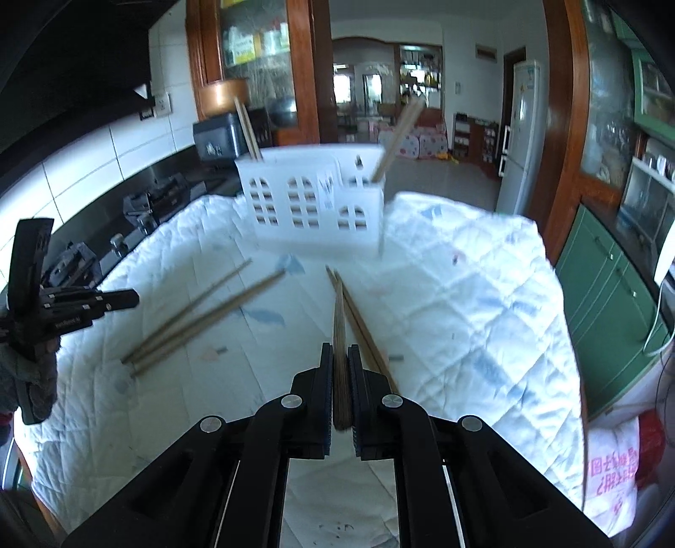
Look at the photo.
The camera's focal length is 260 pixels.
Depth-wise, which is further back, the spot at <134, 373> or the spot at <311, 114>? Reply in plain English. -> Of the pair the spot at <134, 373> and the spot at <311, 114>, the one farther out is the spot at <311, 114>.
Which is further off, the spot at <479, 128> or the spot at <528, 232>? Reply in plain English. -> Comparing how far the spot at <479, 128> and the spot at <528, 232> are from the camera, the farther is the spot at <479, 128>.
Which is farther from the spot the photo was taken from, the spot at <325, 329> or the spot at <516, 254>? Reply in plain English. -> As for the spot at <325, 329> and the spot at <516, 254>, the farther away is the spot at <516, 254>.
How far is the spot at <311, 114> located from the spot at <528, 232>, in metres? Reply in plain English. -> The vector from the spot at <311, 114> to the spot at <528, 232> has a length of 0.963 m.
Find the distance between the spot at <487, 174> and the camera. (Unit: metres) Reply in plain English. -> The distance between the lens and the spot at <487, 174> is 3.052 m.
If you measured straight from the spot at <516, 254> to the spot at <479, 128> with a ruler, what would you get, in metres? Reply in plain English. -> Measured point to point, the spot at <516, 254> and the spot at <479, 128> are 4.136 m apart.
